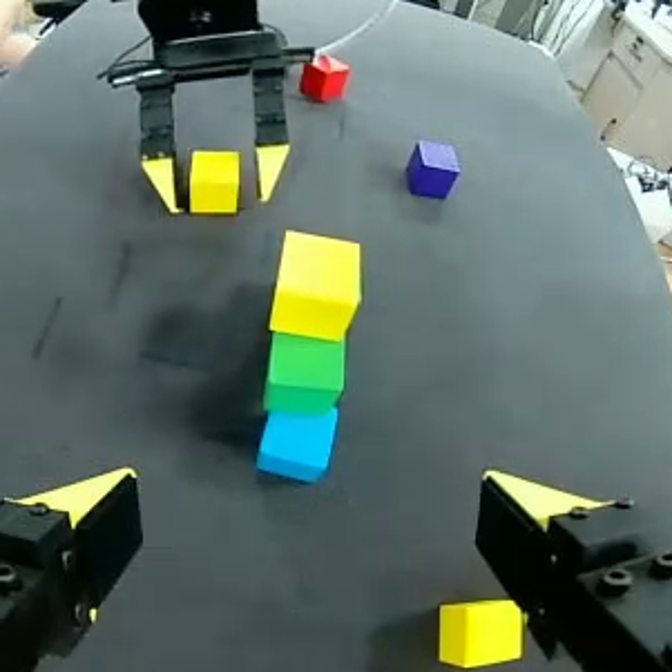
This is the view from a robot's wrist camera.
Q: Is the red cube near (322, 79) on the right-hand or left-hand side of the yellow plastic cube near (213, 168) in this picture?
A: Right
Q: Fingers open to 7 centimetres. Is the end blue cube near (298, 443) narrow enough for them? True or false?
A: True
Q: Starting at the red cube near (322, 79) in the picture, would you move down or up to reach the end blue cube near (298, 443)?
A: Down
Q: With respect to the end blue cube near (298, 443), where is the red cube near (322, 79) in depth from the camera: closer or farther?
A: Farther
Q: Against the yellow plastic cube near (213, 168), is the end blue cube near (298, 443) down or up in the picture?
A: Down
